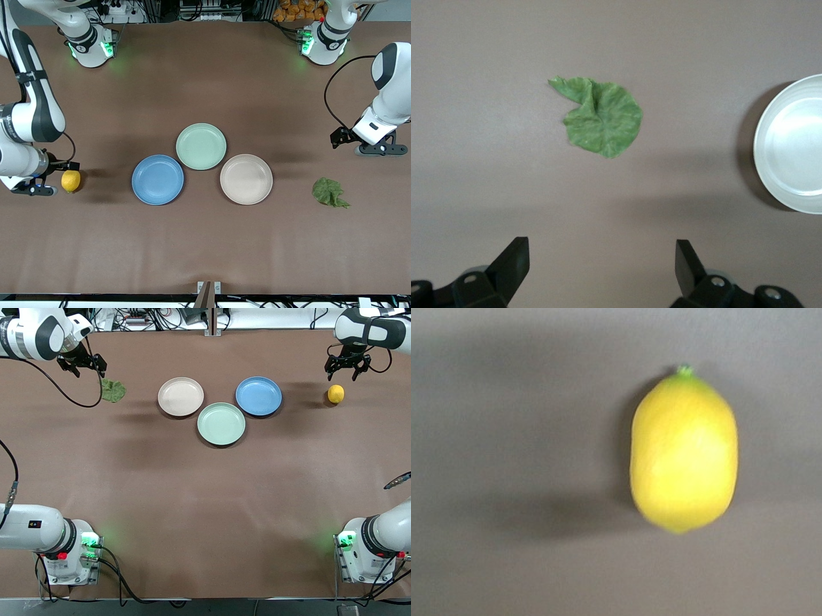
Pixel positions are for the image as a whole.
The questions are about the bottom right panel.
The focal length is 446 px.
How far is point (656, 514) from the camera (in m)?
0.241
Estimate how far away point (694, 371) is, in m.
0.265
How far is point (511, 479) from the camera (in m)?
0.281
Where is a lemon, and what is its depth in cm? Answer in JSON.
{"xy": [684, 451], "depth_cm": 22.4}
